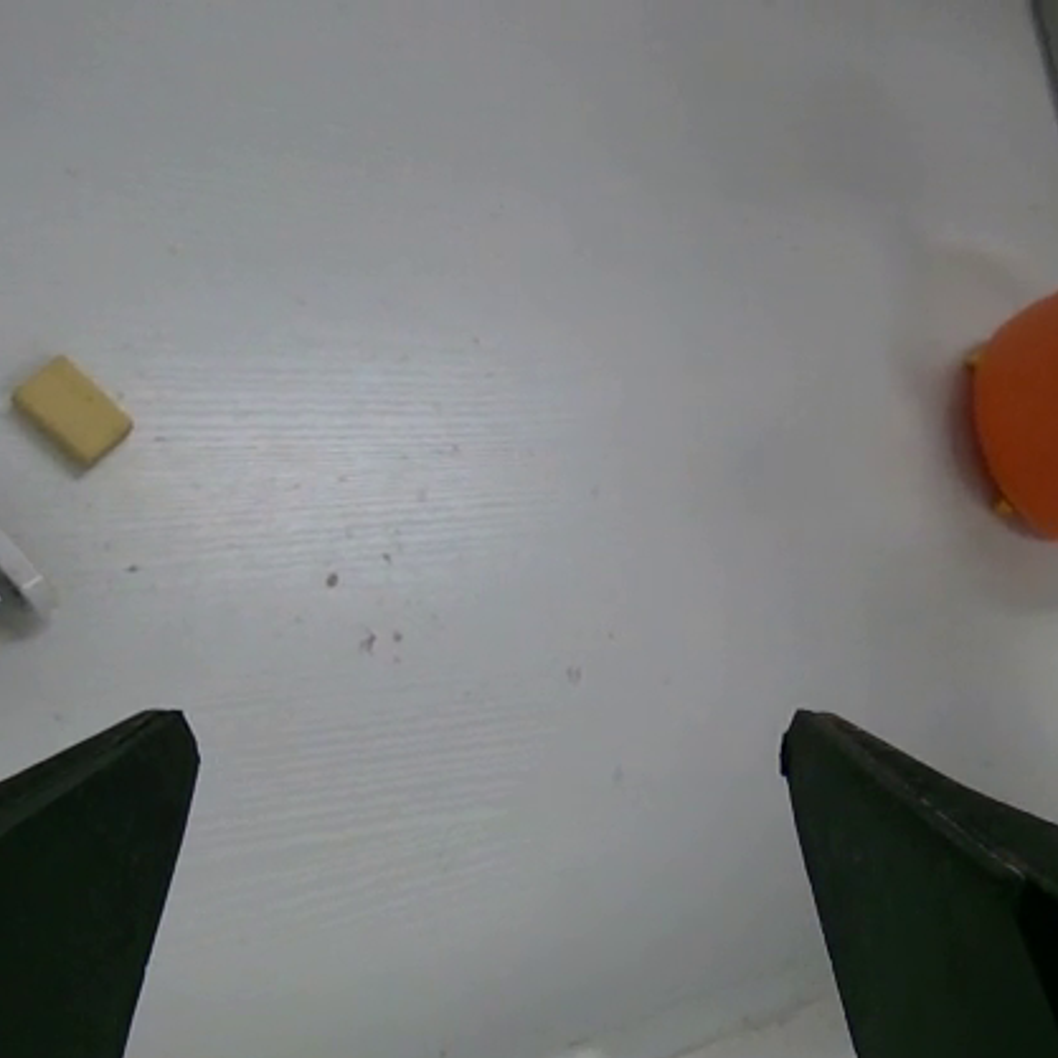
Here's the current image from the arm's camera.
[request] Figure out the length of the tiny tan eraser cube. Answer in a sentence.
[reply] It comes to about 34 millimeters.
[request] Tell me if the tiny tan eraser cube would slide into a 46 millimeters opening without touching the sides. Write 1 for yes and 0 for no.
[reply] 1
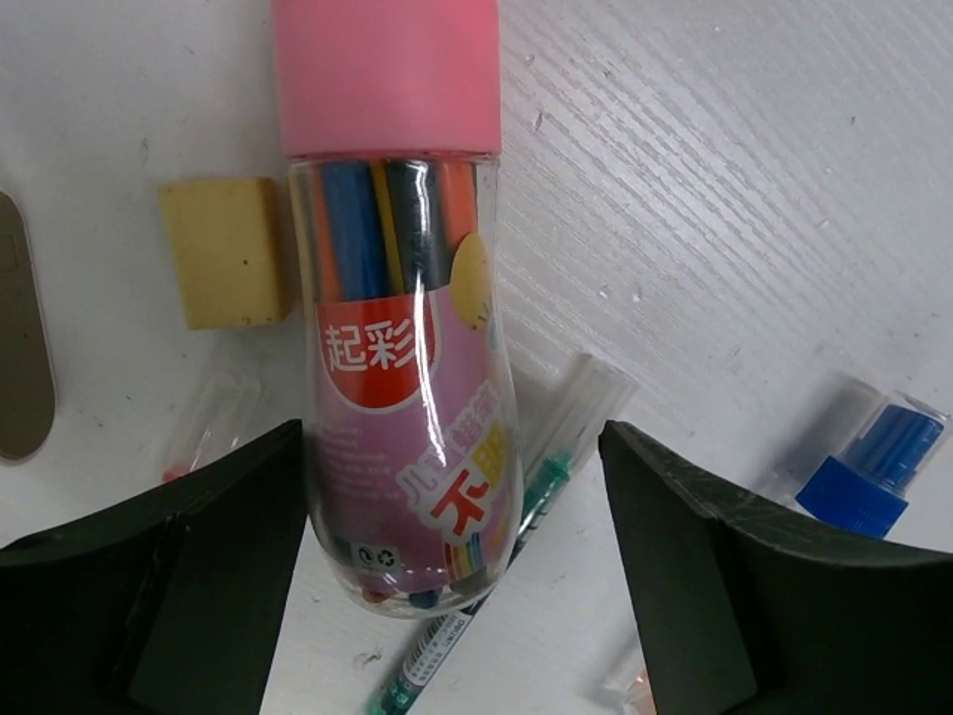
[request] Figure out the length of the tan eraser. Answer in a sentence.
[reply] It comes to about 31 millimeters.
